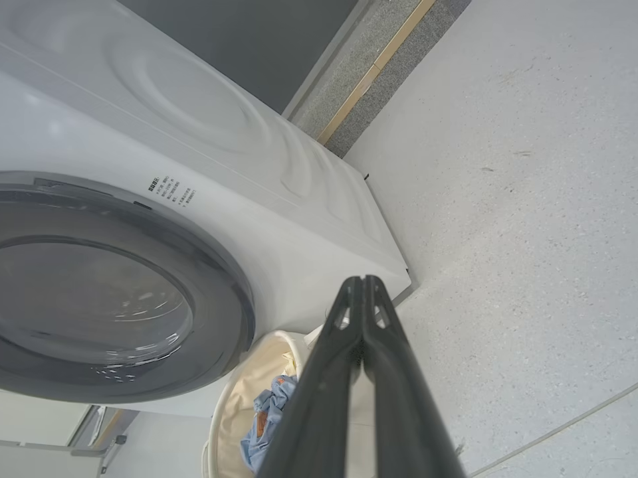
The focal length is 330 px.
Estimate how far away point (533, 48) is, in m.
0.679
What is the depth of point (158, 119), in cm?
41.9
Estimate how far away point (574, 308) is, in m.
0.437
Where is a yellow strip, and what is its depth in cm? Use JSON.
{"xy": [351, 100], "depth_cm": 102.1}
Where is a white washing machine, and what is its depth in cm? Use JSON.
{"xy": [159, 228], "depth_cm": 39.3}
